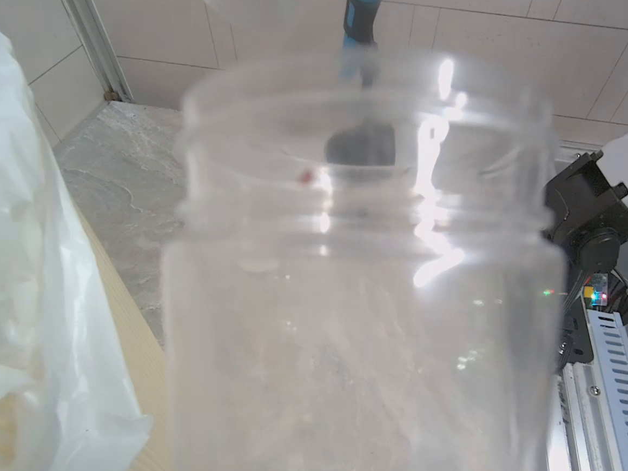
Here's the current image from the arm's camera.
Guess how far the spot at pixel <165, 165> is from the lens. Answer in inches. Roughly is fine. 24in
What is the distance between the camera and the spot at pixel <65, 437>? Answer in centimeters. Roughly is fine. 11cm
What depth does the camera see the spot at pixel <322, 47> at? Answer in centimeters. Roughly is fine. 65cm
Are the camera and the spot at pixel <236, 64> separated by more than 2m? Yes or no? No
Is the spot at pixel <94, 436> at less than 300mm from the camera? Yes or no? Yes
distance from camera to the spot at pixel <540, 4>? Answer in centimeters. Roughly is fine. 53cm
